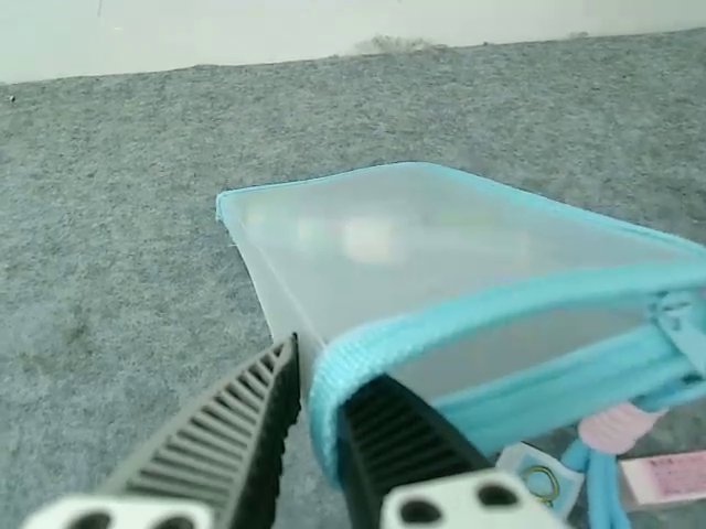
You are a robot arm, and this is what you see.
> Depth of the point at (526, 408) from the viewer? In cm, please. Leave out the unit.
12.1
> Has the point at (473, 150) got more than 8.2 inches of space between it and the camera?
yes
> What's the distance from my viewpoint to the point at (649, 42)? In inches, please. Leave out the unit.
13.3
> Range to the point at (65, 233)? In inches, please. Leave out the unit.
10.3
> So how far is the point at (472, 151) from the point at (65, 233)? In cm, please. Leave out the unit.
22.5
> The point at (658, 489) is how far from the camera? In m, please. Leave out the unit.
0.179
